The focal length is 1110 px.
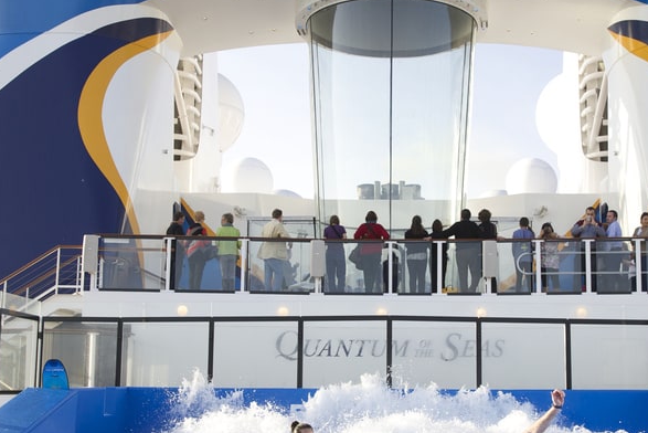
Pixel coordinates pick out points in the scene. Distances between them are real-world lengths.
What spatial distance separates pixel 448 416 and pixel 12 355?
220 inches

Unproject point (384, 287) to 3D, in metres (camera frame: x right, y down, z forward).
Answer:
(0.99, 1.16, 18.07)

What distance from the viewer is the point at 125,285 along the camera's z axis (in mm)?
18315

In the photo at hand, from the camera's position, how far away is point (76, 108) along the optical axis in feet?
70.1

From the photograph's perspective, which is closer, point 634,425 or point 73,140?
point 634,425

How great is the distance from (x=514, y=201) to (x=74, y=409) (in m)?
15.3

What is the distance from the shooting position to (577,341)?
1409 centimetres

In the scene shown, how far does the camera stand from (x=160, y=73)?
2320cm

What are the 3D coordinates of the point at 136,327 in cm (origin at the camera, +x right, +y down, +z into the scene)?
(-242, 144, 1446)

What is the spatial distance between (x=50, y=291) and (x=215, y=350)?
5.65 m

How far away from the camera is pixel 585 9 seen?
22.7 m

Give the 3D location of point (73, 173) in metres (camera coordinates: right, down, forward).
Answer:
(-4.67, -0.79, 21.05)

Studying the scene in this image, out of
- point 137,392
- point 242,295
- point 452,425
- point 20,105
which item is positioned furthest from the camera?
point 20,105

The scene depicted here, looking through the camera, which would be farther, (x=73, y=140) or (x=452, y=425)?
(x=73, y=140)

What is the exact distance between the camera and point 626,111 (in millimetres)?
22244

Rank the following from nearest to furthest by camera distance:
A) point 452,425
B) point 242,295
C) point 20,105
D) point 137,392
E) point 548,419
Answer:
point 548,419, point 452,425, point 137,392, point 242,295, point 20,105

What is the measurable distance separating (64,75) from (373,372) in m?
10.3

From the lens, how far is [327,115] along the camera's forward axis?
78.3 ft

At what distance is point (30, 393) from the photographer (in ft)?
37.0

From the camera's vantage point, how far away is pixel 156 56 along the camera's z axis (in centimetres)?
2295

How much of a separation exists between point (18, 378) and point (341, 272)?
583cm

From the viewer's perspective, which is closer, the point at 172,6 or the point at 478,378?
the point at 478,378

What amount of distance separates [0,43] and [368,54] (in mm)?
7273
